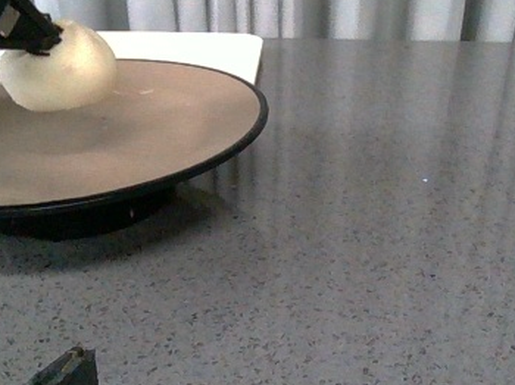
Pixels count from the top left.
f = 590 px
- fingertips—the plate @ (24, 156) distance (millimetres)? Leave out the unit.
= 317
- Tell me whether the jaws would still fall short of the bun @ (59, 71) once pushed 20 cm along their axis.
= yes
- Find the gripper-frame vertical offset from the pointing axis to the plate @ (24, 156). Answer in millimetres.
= down by 70
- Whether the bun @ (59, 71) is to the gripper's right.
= no
